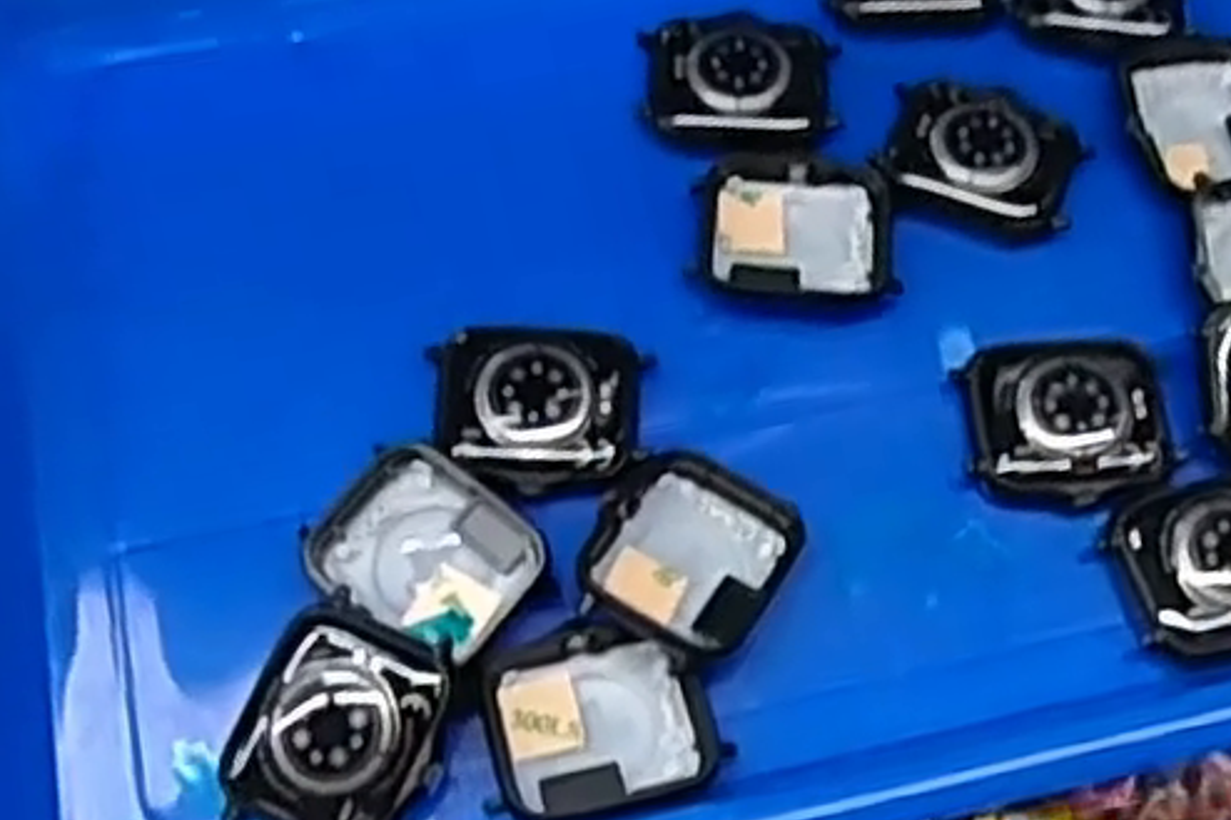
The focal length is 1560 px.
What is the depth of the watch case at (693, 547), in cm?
31.5
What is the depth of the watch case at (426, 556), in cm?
31.4
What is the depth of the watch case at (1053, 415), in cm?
33.5
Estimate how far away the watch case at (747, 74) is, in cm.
36.8
